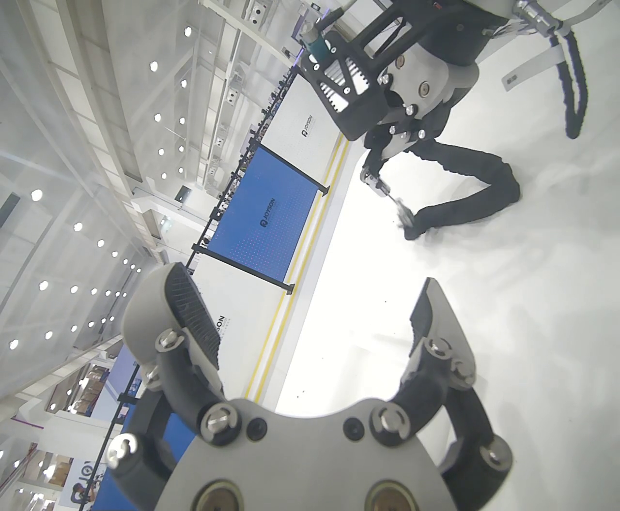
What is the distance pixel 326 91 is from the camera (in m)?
0.160

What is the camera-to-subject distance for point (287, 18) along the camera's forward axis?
12.027 feet

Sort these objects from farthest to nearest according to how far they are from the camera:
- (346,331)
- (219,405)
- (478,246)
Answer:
(346,331) → (478,246) → (219,405)

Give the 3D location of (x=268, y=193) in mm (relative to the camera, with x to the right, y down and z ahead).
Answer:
(-469, -907, 2919)

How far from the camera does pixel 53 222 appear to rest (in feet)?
12.492

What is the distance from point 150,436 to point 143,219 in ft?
23.186

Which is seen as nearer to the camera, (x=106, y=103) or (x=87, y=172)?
(x=106, y=103)

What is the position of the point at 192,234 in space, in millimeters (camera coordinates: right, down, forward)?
(-3002, -810, 6070)

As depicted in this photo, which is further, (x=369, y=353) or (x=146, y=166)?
(x=146, y=166)

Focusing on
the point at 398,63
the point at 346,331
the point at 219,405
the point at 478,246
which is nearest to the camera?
the point at 219,405

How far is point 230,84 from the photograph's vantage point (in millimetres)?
4743

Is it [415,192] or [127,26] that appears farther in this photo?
[127,26]

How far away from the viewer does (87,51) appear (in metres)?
2.982

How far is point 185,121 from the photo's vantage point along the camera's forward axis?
548.6 centimetres

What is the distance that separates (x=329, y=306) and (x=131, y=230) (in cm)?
732.6

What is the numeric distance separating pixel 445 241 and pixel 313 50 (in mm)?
287

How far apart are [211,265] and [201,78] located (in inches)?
188.72

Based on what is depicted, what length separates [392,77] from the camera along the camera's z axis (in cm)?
20.0

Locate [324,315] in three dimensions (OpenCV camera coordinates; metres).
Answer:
(0.042, 0.110, 0.507)

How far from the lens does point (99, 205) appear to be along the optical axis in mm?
4726

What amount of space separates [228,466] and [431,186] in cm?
46.2

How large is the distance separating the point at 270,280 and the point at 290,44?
4.287 metres

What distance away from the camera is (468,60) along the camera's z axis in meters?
0.160
